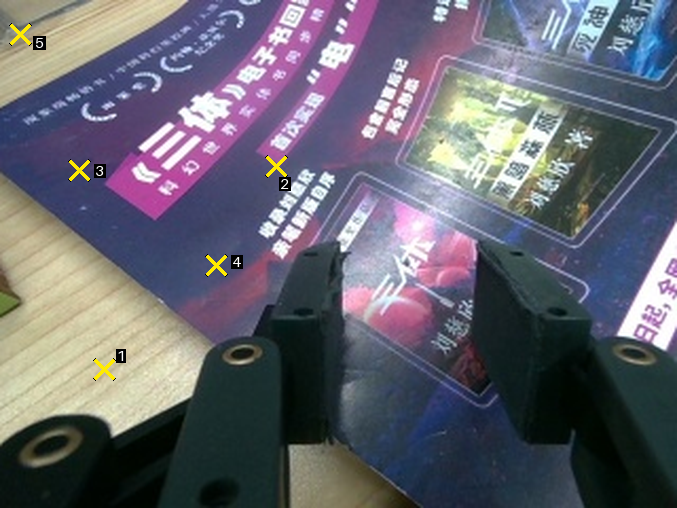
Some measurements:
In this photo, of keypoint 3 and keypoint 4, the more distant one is keypoint 3.
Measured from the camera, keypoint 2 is 14 centimeters away.
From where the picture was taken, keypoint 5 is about 20 centimeters away.
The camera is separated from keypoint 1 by 12 centimeters.
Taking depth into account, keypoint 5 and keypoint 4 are 16 centimeters apart.
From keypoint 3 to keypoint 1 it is 7 centimeters.
